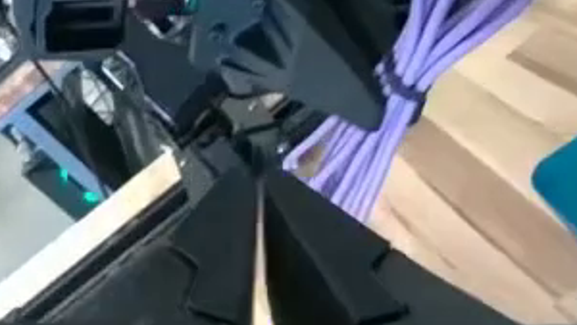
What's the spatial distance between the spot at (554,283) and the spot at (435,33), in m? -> 0.324
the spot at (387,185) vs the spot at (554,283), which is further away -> spot at (387,185)
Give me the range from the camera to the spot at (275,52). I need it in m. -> 0.213
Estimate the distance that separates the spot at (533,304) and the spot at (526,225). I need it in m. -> 0.062
